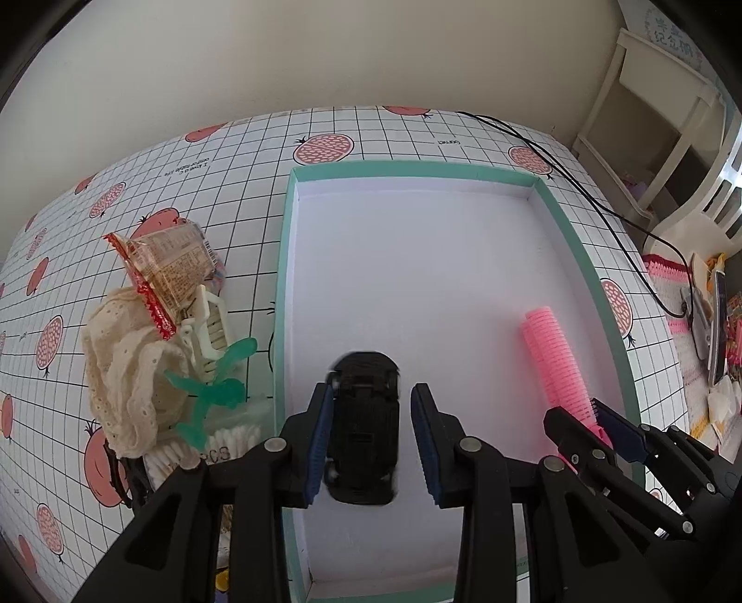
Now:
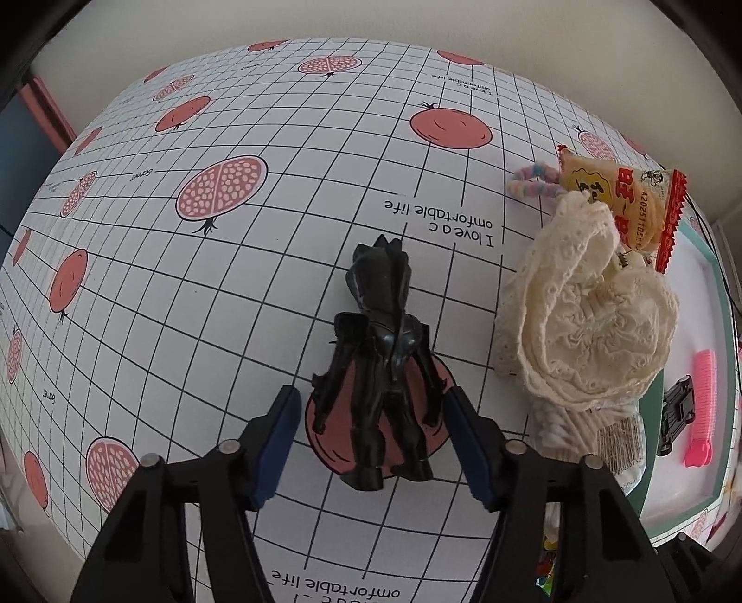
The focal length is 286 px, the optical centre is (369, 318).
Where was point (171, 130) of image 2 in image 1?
[32, 294]
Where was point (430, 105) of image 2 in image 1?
[144, 219]
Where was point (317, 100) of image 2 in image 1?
[87, 250]
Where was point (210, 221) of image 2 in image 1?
[47, 368]
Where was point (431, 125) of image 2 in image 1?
hidden
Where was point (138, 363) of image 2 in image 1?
[39, 458]
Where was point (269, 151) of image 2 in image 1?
[64, 309]
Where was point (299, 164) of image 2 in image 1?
[72, 317]
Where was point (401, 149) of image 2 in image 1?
[113, 280]
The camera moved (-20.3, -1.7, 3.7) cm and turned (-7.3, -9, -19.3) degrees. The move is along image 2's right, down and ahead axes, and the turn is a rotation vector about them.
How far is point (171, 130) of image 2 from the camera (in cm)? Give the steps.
In image 1: (32, 294)
Lens distortion: too large to triangulate
Depth by eye ~ 19.1 cm
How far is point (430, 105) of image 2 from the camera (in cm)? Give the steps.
In image 1: (144, 219)
Lens distortion: too large to triangulate
Depth by eye ~ 19.3 cm
